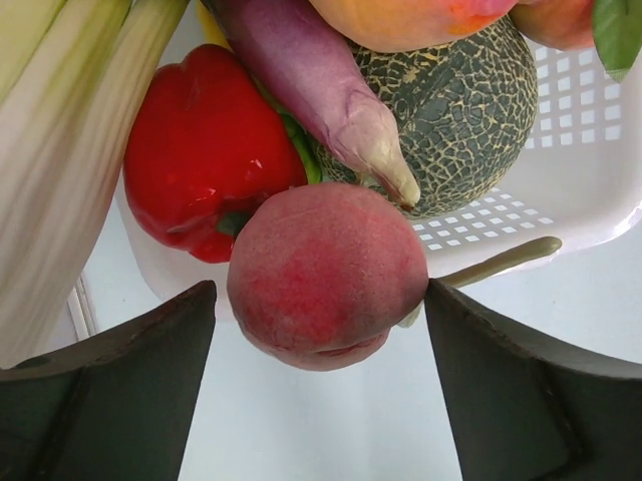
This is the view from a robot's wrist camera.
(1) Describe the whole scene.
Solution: Two dark gripper fingers reach in from the bottom, with a reddish, peach-like fruit between them. Behind it, a white basket with a grid of holes holds a red pepper, a purple aubergine, a green netted melon and some orange-red fruit. Pale green stalks run down the left side, and the surface below is plain and light-coloured.
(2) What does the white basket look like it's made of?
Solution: It seems to be made of plastic.
(3) What's the length of the vector from the purple aubergine @ (x=321, y=90) to the red pepper @ (x=206, y=150)? I need it in inches. Tell me briefly.
Solution: The distance is about 1.9 inches.
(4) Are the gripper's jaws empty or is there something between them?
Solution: There is a round, reddish, peach-like fruit between the jaws.
